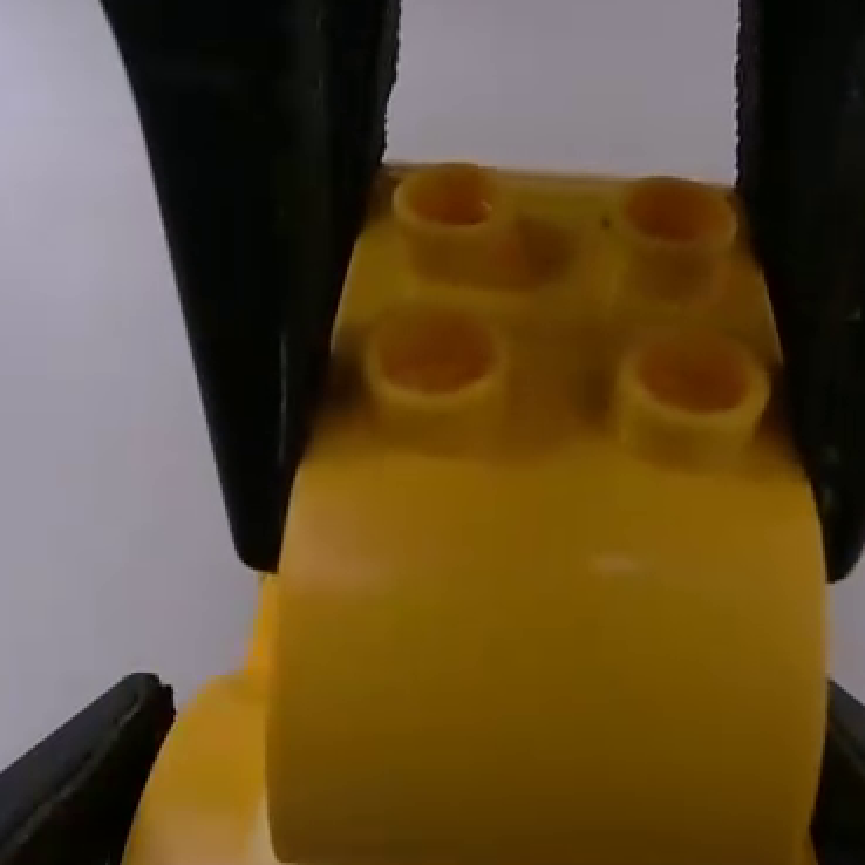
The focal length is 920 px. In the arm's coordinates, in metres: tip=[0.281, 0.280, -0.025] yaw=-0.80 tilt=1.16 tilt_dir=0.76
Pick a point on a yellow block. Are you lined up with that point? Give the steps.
Yellow block: pixel (549, 662)
Where the gripper would land if it went straight down: (469, 722)
Offset right in the image ≈ 0.004 m
Offset up in the image ≈ -0.013 m (measured in the arm's xy plane; from this camera angle, the point appears above the landing spot)
Image right, in the arm's axes = (cos(yaw), sin(yaw)) = (cos(-0.80), sin(-0.80)) = (0.697, -0.717)
Image up, in the arm's axes = (-sin(yaw), cos(yaw)) = (0.717, 0.697)
Move = offset right × image right + offset up × image up = 0.004 × (0.697, -0.717) + (-0.013) × (0.717, 0.697) = (-0.007, -0.012) m
Goal = tip + move = (0.281, 0.280) + (-0.007, -0.012) = (0.274, 0.268) m
Distance to move = √((-0.007)² + (-0.012)²) = 0.014 m
Lined up (within 0.02 m)? 0.014 < 0.02, so yes
